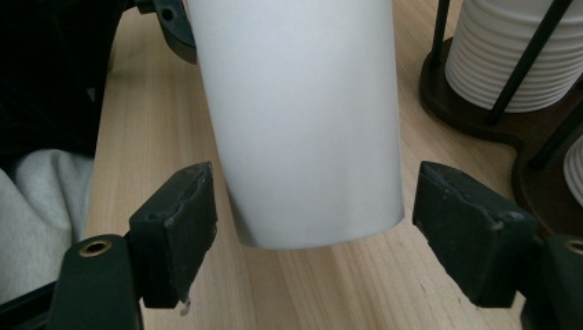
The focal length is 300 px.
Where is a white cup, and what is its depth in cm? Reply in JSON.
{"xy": [296, 57], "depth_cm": 8.8}
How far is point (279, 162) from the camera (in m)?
0.095
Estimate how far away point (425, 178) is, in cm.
9.0
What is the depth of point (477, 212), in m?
0.069
